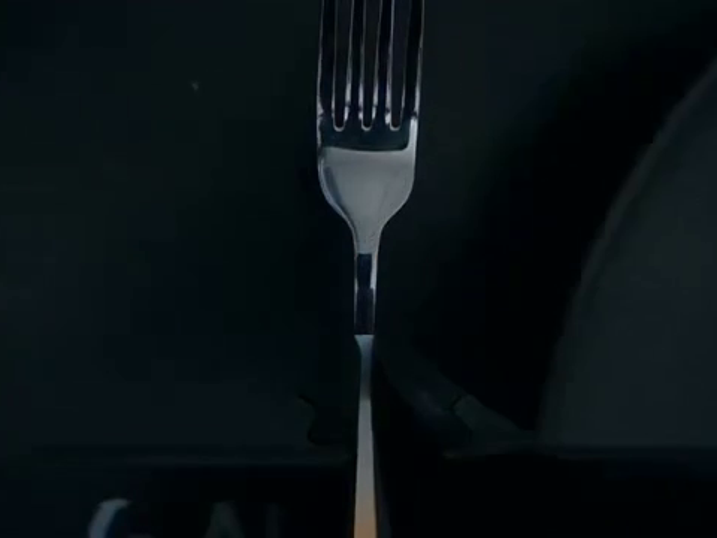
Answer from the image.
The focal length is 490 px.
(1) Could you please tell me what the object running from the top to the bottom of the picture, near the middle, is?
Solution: A metal fork
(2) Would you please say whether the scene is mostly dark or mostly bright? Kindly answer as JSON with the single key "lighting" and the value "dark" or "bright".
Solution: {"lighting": "dark"}
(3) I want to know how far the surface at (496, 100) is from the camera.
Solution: It's roughly 4.9 inches from the lens.
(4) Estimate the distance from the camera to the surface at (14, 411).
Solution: About 4.7 inches from the camera.
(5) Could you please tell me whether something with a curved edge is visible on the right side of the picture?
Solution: Yes, there is.
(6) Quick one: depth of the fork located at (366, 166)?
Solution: Roughly 4.5 inches.
